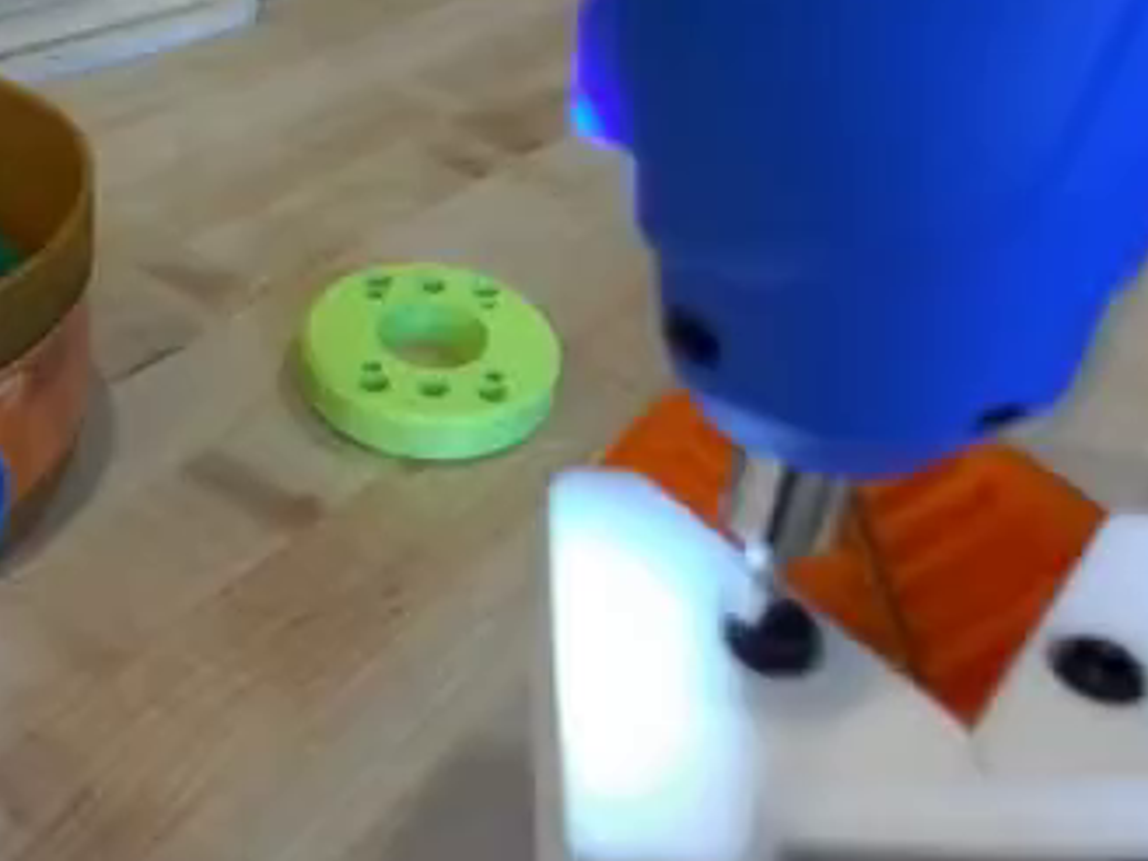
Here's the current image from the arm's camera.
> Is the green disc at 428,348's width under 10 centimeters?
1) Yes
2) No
1
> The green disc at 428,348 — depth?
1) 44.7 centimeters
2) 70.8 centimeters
1
